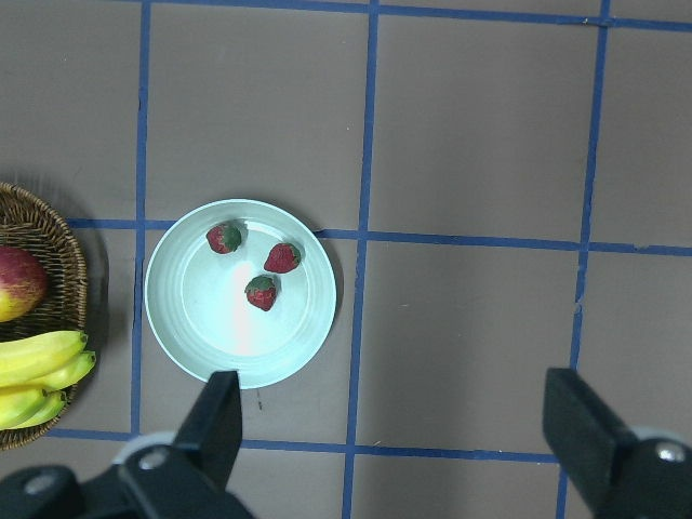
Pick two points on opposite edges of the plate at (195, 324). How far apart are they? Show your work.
True size ≈ 20.1 cm
Edge pixels: (145, 274), (335, 312)
Size in the image = sqrt((335 - 145)^2 + (312 - 274)^2) = 194 px
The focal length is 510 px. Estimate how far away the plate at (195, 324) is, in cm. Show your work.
Depth = focal length * true size / size in the image = 510 * 20.1 / 194 = 52.8 cm
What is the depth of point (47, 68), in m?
0.535
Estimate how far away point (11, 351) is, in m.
0.459
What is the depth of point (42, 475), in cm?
9.3
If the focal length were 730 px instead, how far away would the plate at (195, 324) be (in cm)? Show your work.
Depth = focal length * true size / size in the image = 730 * 20.1 / 194 = 75.6 cm
